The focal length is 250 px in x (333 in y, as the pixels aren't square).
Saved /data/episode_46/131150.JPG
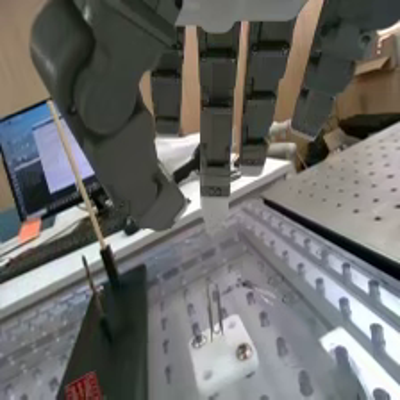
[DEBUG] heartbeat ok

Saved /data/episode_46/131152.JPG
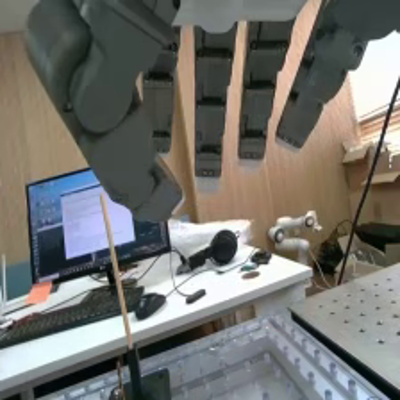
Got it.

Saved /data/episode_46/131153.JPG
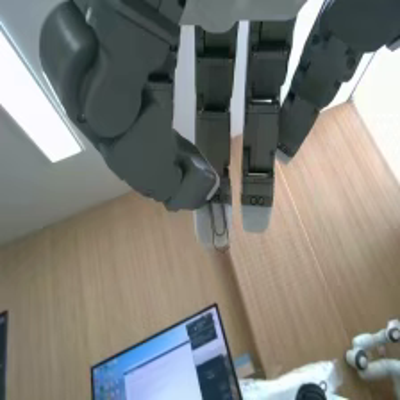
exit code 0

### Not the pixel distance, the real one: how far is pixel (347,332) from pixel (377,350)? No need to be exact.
10 inches

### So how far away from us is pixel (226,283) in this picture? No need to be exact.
108 inches

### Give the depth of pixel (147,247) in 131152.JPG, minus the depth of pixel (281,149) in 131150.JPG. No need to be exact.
-64 inches

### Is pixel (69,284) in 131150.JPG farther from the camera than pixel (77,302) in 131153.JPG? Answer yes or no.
no

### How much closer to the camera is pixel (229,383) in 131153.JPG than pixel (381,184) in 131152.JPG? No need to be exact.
70 inches

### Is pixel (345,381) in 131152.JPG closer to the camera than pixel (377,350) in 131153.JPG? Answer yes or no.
yes

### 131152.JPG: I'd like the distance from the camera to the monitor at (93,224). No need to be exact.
38 inches

